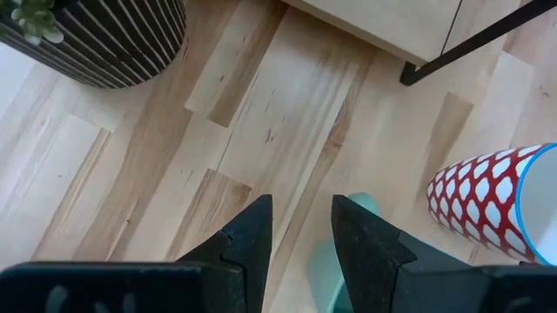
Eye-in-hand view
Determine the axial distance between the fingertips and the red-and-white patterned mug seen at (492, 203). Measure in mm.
Looks like 68 mm.
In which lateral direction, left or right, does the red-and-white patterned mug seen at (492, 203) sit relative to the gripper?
Right, I think.
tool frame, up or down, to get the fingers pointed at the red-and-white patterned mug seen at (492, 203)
It's down.
